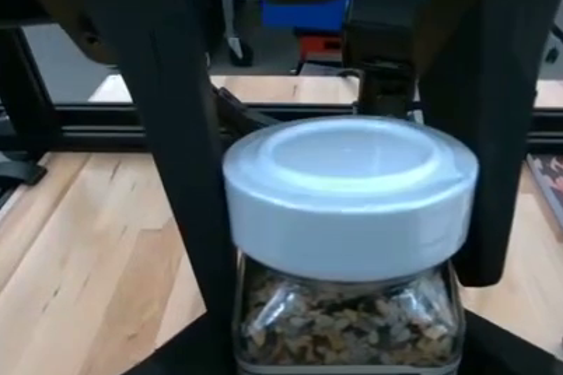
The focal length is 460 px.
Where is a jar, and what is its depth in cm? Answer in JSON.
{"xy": [350, 185], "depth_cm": 7.0}
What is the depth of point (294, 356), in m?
0.077
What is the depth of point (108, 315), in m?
0.330
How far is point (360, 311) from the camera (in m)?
0.075
